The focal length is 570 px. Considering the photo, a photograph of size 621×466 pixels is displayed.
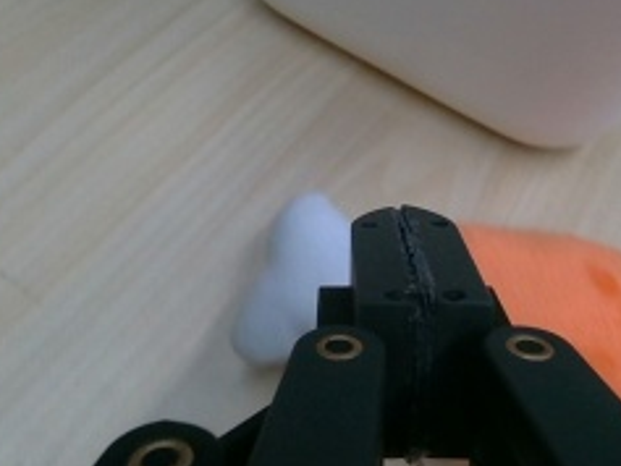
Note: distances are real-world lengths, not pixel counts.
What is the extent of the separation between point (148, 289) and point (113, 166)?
51 mm

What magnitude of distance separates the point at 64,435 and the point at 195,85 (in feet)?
0.434

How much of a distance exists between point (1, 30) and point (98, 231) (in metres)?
0.110

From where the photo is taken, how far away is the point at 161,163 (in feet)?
0.685

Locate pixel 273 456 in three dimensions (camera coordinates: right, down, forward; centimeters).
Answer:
(-0.3, 2.1, 5.5)

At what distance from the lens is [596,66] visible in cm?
16.2

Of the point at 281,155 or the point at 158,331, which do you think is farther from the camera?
the point at 281,155

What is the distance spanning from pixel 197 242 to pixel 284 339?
50 millimetres

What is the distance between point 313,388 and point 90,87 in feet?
0.645

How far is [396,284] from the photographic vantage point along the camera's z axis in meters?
0.084

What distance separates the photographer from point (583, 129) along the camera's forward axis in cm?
18.9

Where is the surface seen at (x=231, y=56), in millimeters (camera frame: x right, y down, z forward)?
(-31, -72, 233)

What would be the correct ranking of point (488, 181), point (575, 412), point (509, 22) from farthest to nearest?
point (488, 181) → point (509, 22) → point (575, 412)

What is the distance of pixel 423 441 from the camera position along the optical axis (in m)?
0.081

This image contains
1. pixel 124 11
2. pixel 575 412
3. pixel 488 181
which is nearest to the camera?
pixel 575 412

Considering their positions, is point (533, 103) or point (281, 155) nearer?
point (533, 103)

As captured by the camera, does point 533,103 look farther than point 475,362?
Yes

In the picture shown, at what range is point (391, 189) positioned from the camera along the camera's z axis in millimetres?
203

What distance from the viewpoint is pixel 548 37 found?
0.161 meters

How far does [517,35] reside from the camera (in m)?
0.166

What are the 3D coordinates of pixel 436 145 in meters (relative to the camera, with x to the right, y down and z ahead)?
(0.048, -0.033, 0.211)

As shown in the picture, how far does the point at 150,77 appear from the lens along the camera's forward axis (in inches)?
8.98

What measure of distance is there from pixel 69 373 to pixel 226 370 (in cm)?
4.6
